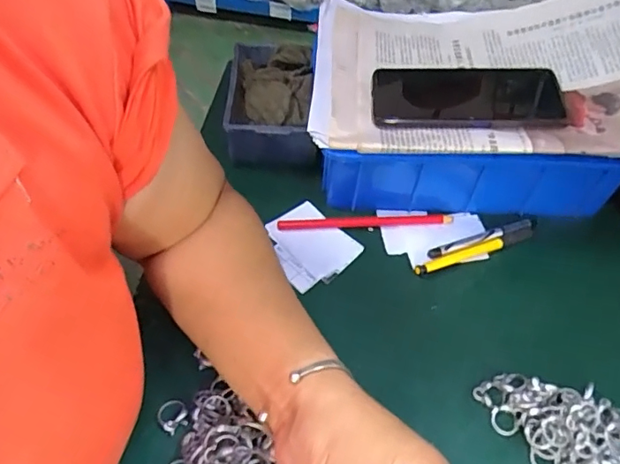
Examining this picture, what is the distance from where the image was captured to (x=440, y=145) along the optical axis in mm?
415

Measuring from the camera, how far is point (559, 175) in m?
0.45

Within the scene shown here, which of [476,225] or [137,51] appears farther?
[476,225]

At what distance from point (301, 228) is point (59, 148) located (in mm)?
285

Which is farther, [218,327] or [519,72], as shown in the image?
[519,72]

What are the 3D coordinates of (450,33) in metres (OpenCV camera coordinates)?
(0.144, -0.203, 0.521)

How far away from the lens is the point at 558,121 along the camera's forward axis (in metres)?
0.42

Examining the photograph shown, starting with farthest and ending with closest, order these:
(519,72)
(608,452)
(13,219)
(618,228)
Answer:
1. (618,228)
2. (519,72)
3. (608,452)
4. (13,219)

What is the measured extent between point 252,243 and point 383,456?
0.17m

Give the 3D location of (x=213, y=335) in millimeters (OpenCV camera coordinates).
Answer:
(-61, 66, 323)

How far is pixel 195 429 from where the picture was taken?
0.36m

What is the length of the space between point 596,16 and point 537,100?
0.334ft

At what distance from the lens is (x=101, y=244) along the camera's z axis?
0.830ft

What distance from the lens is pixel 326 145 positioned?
43.0 cm

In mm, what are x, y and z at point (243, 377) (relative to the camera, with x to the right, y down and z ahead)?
(-40, 87, 304)

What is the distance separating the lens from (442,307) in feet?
1.45

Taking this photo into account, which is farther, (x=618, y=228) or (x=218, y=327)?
(x=618, y=228)

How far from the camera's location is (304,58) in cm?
57.2

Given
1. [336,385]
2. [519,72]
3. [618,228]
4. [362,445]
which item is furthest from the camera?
[618,228]

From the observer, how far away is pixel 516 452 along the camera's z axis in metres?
0.37

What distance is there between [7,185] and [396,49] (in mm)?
418

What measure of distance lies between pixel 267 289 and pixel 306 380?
0.07m

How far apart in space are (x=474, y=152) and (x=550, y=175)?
0.296 ft
